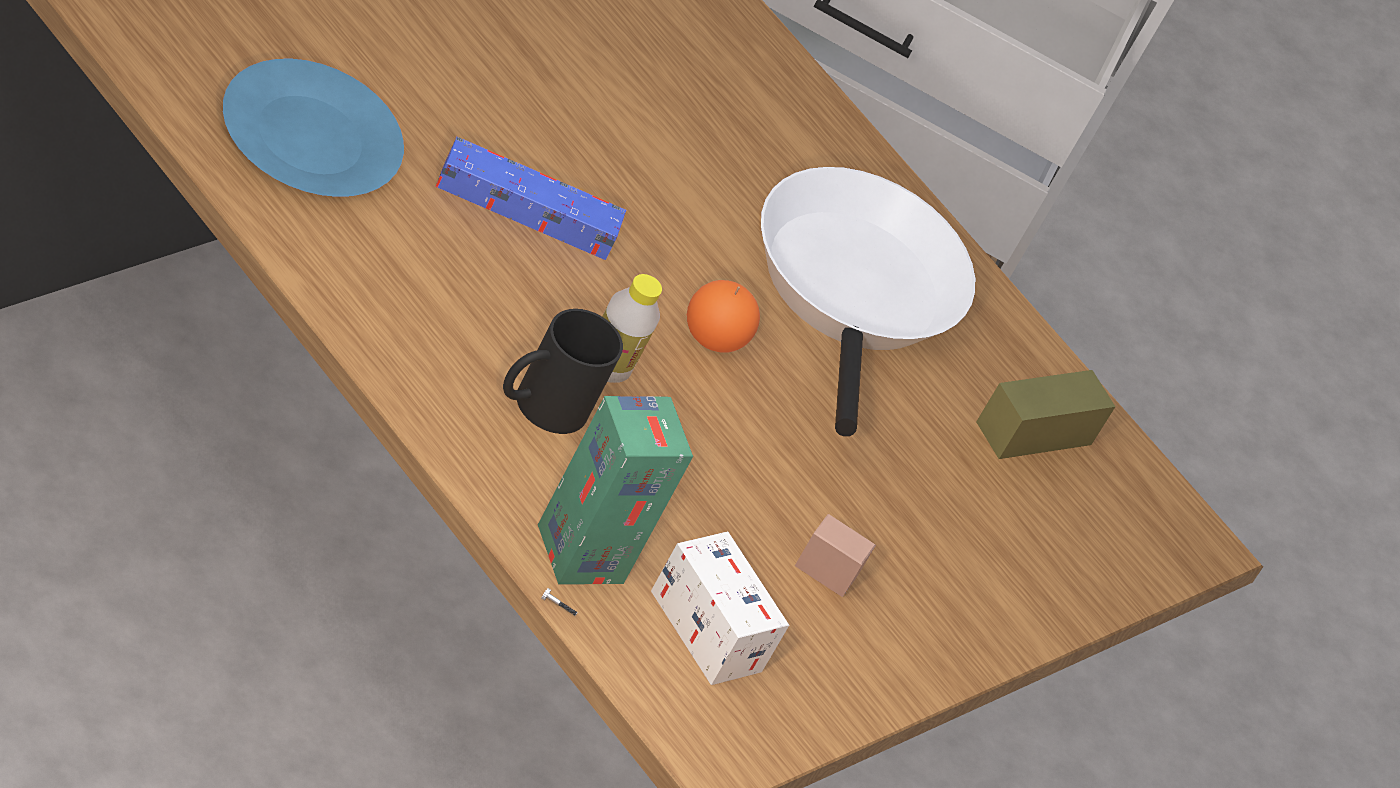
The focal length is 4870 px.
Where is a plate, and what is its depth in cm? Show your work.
Position in the image: (313, 127)
Endpoints: (228, 85), (397, 169)
Apparent size = sqrt((397 - 228)**2 + (169 - 85)**2) = 189 px
True size ~ 19.0 cm
Depth = focal length * true size / apparent size = 4870 * 19.0 / 189 = 489.6 cm
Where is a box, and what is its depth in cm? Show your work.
Position in the image: (531, 198)
Endpoints: (445, 161), (617, 235)
Apparent size = sqrt((617 - 445)**2 + (235 - 161)**2) = 187 px
True size ~ 19.0 cm
Depth = focal length * true size / apparent size = 4870 * 19.0 / 187 = 494.8 cm
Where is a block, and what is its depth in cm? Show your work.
Position in the image: (1045, 414)
Endpoints: (978, 424), (1113, 404)
Apparent size = sqrt((1113 - 978)**2 + (424 - 404)**2) = 136 px
True size ~ 14.0 cm
Depth = focal length * true size / apparent size = 4870 * 14.0 / 136 = 501.3 cm
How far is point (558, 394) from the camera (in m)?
4.74
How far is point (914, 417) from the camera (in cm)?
497.4
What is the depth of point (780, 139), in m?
5.19
